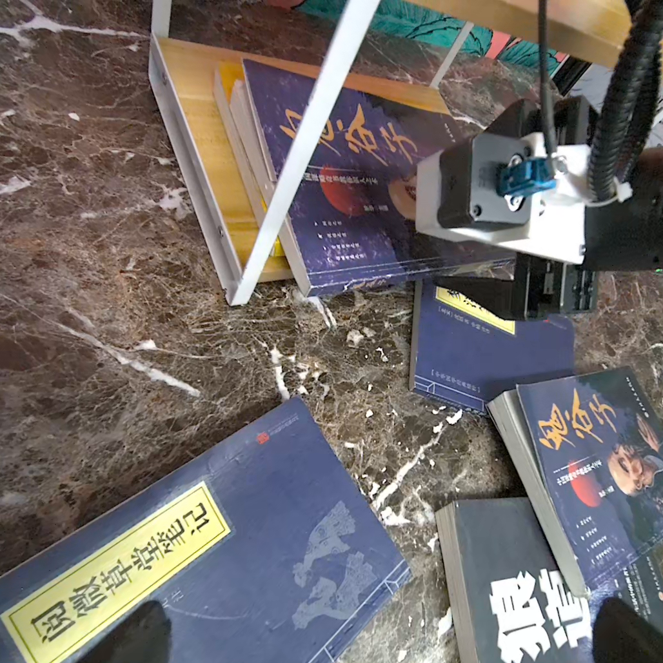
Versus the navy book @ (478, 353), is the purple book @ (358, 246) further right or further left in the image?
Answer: left
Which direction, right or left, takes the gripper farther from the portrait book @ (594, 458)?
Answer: left
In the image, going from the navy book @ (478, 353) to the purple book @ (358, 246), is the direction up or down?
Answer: up
